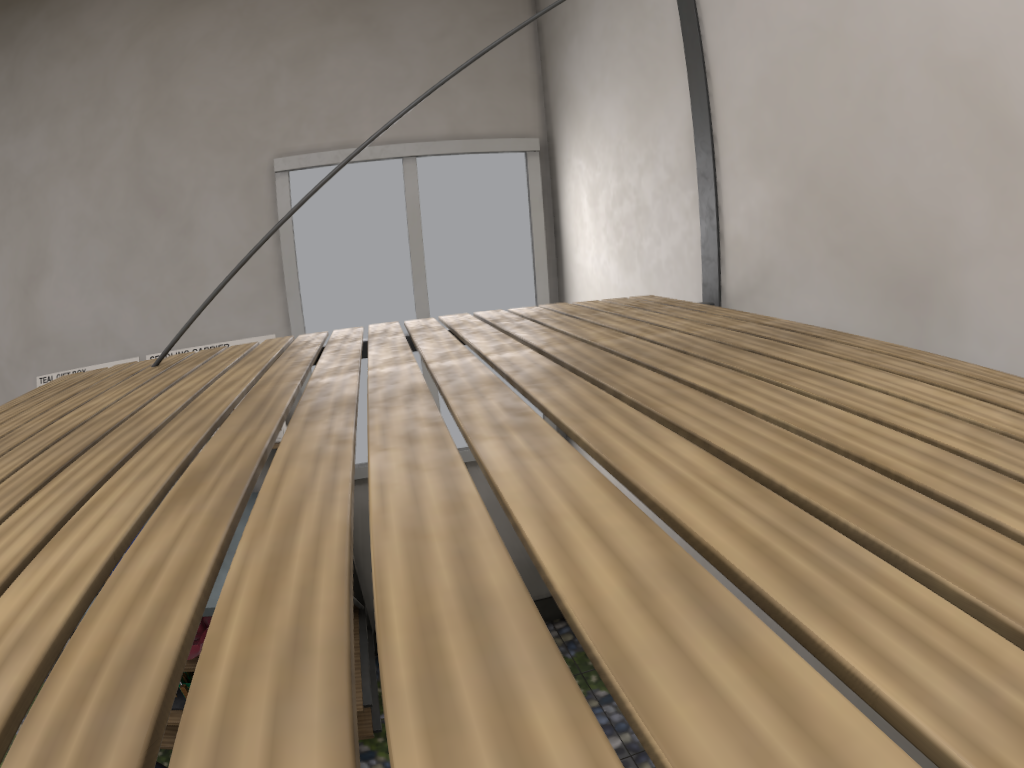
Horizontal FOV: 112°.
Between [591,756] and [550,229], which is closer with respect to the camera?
[591,756]

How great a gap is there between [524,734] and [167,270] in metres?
1.62

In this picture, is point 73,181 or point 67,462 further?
point 73,181

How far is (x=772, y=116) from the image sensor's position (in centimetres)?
62.5

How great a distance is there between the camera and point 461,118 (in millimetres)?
1418

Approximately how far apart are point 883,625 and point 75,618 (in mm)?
276

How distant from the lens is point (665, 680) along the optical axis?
11.4 centimetres

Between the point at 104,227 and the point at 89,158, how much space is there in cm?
23.5

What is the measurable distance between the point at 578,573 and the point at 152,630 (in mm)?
147

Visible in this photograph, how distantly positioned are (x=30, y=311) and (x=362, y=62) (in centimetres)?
132.1

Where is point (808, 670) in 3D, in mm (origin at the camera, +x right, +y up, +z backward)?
(77, -74, -107)

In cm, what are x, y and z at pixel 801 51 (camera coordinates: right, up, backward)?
(39.1, 44.9, -53.2)

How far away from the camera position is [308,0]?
119.8 cm

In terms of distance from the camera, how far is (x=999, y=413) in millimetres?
240

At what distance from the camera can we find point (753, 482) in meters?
0.21

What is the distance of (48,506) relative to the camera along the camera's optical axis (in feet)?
0.71

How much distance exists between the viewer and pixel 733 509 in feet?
0.63

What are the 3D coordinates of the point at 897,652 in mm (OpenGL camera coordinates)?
(105, -73, -102)

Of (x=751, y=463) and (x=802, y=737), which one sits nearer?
(x=802, y=737)

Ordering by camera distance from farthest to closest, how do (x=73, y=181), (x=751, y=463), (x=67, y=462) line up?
(x=73, y=181), (x=67, y=462), (x=751, y=463)

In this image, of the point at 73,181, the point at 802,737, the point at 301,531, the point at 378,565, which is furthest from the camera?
the point at 73,181

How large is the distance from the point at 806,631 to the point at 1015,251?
49.4 centimetres

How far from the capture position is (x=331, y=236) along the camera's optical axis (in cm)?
139.6
